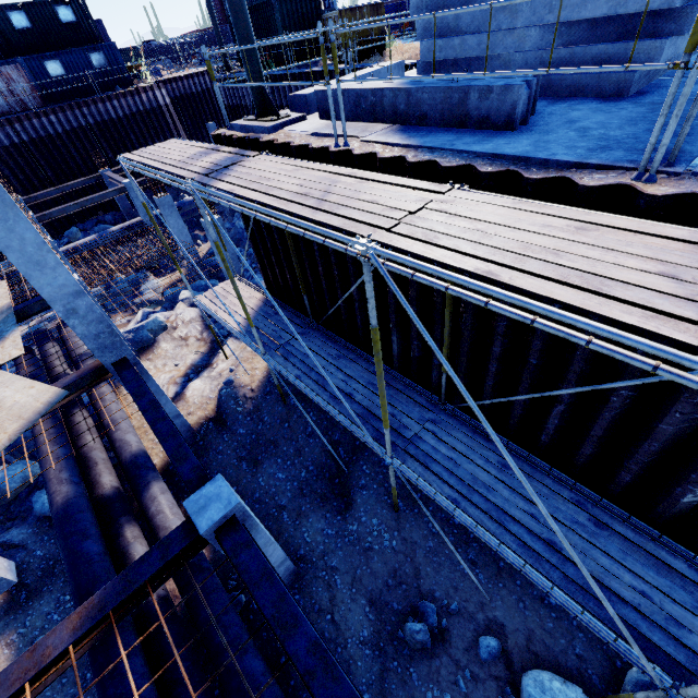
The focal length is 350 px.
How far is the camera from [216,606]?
6.41m

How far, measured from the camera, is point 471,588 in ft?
20.9

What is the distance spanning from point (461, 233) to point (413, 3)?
21.4 ft

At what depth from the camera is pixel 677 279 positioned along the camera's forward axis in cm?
224

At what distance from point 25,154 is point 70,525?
26.6 meters

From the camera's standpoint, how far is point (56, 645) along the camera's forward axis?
4.03 m

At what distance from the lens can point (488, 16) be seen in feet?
18.8

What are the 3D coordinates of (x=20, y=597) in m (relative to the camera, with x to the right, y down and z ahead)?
(-8.19, 6.18, 8.70)

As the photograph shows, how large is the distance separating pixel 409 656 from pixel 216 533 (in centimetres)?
424

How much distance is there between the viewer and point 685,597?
4.14 m

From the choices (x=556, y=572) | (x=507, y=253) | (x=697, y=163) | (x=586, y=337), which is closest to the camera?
(x=586, y=337)

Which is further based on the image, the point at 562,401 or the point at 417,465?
the point at 417,465

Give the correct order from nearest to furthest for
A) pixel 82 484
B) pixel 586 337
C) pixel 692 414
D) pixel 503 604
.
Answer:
pixel 586 337, pixel 692 414, pixel 503 604, pixel 82 484

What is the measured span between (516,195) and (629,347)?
2018 millimetres

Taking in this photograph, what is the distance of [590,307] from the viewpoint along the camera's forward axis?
7.22 ft

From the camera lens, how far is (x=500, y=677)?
5473mm

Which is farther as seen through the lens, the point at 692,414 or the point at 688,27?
the point at 688,27

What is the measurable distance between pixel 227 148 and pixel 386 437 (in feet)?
20.6

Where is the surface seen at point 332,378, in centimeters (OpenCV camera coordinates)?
(-36, 64, 750)

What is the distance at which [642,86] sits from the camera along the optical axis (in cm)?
523

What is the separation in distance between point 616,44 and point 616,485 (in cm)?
619

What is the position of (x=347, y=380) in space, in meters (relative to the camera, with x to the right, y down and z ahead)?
(-0.03, 0.66, 7.40)

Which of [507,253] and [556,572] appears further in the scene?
[556,572]
